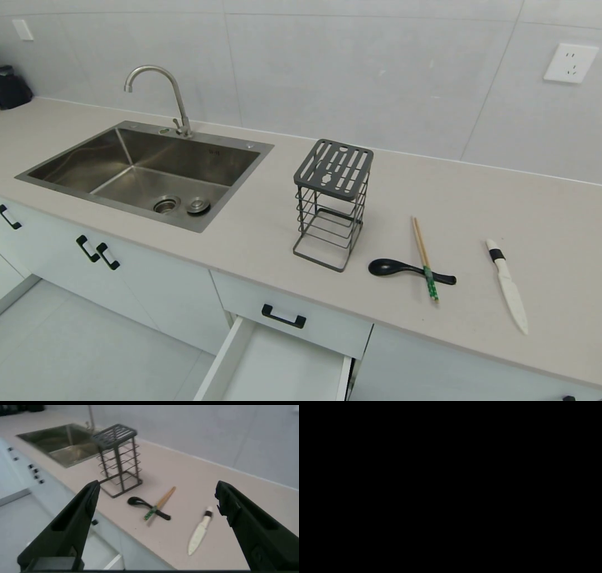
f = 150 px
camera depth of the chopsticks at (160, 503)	527 mm.
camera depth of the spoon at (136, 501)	522 mm.
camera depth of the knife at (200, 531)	446 mm.
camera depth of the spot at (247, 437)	669 mm.
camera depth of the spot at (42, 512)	1483 mm.
